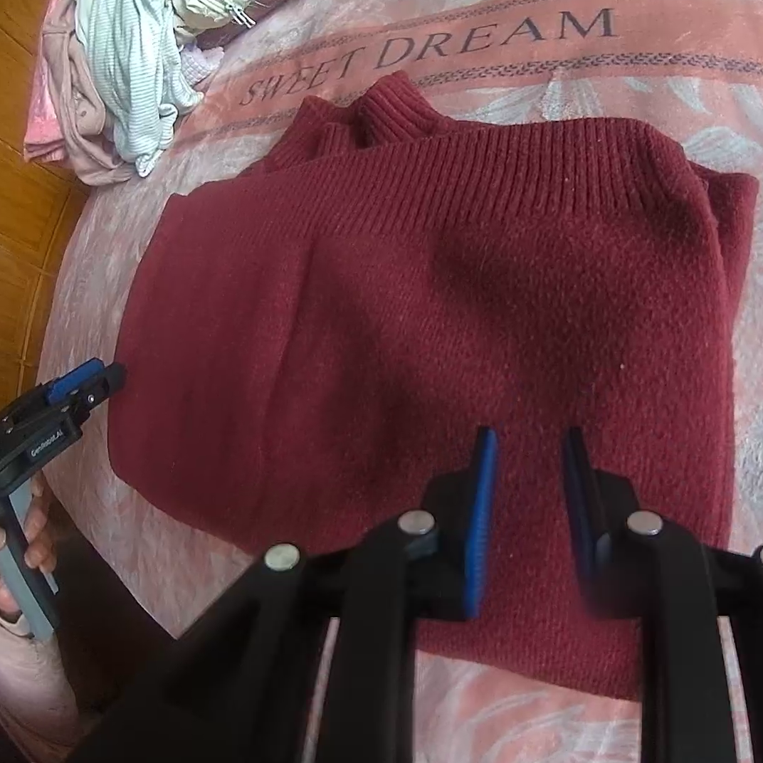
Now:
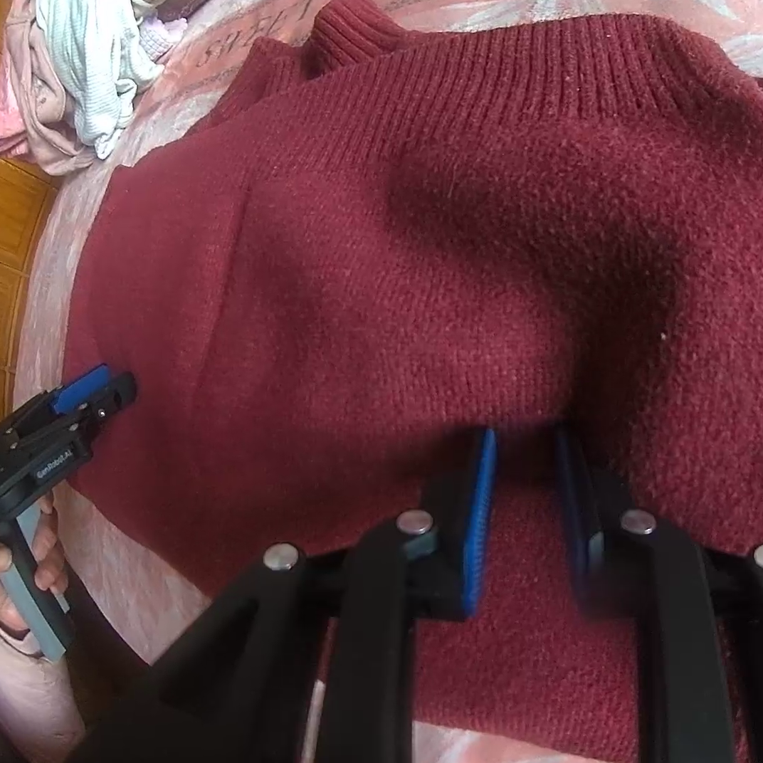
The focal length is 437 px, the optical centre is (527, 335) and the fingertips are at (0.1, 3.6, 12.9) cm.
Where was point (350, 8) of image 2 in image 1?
[393, 90]
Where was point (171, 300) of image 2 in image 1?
[242, 323]
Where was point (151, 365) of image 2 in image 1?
[219, 375]
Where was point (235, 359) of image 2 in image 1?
[308, 375]
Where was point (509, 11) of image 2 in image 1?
[523, 100]
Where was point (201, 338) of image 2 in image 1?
[273, 356]
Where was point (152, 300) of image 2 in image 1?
[220, 321]
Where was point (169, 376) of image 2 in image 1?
[242, 386]
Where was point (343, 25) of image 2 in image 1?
[387, 105]
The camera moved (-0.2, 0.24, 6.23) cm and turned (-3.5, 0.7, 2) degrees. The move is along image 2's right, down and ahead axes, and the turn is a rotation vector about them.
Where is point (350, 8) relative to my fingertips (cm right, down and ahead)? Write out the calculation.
Match in image 1: (393, 90)
Lens distortion: too large to triangulate
Depth ~ 17.3 cm
Right of the camera ~ -9.6 cm
Down from the camera ~ -17.7 cm
From the fingertips = (right, down, depth) - fingertips = (-9.6, -17.7, 17.3) - (0.1, 3.6, 12.9) = (-9.7, -21.3, 4.4) cm
Between the fingers? no
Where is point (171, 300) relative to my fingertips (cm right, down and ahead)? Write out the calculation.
Match in image 1: (242, 323)
Lens distortion: too large to triangulate
Depth ~ 16.1 cm
Right of the camera ~ -17.4 cm
Down from the camera ~ -1.8 cm
From the fingertips = (right, down, depth) - fingertips = (-17.4, -1.8, 16.1) - (0.1, 3.6, 12.9) = (-17.5, -5.4, 3.2) cm
Between the fingers? no
